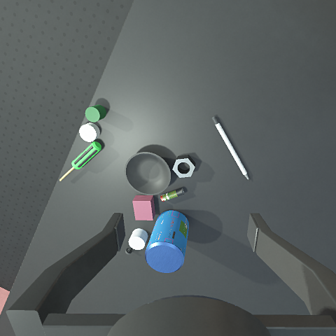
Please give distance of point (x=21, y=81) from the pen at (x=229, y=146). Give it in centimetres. Roughly 118.2 centimetres.
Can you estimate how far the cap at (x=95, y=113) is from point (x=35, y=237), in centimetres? Roughly 39.7 centimetres.
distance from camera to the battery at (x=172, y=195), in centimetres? Roughly 47.9 centimetres.
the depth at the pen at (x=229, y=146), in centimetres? Roughly 42.5 centimetres.
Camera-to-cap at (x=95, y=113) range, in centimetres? Roughly 42.4 centimetres.
